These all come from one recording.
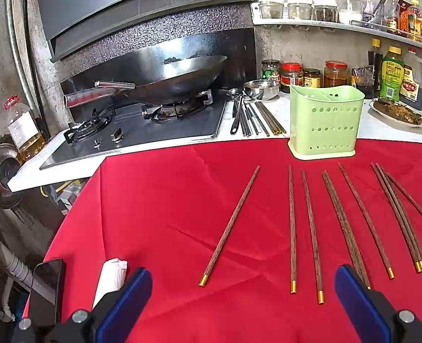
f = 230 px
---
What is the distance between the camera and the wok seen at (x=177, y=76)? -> 55.0 cm
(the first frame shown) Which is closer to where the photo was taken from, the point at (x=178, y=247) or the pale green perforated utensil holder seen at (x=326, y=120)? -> the point at (x=178, y=247)
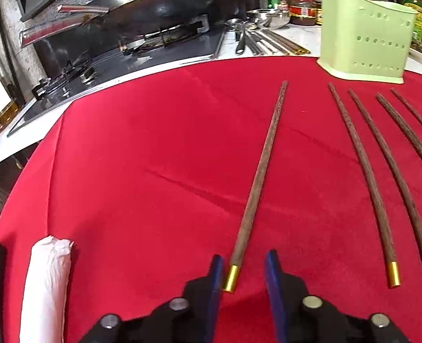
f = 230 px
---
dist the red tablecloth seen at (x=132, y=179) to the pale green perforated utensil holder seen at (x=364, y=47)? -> 32.8 cm
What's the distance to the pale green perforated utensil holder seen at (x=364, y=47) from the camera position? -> 22.4 cm
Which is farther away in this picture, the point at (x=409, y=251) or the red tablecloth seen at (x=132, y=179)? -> the red tablecloth seen at (x=132, y=179)
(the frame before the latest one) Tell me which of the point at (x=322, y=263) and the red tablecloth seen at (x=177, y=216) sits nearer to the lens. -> the point at (x=322, y=263)
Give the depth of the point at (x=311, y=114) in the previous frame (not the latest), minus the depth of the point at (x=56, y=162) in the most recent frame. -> 10.9 cm
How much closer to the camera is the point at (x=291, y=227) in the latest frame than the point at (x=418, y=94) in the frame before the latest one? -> 45.4 cm
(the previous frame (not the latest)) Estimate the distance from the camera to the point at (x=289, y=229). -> 30.0 cm
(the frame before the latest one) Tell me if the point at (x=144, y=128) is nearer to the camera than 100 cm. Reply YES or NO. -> YES
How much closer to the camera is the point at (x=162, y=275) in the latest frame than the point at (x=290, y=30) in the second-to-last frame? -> 57.4 cm
